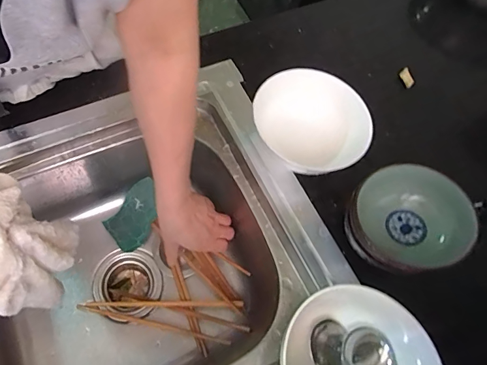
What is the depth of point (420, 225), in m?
0.39
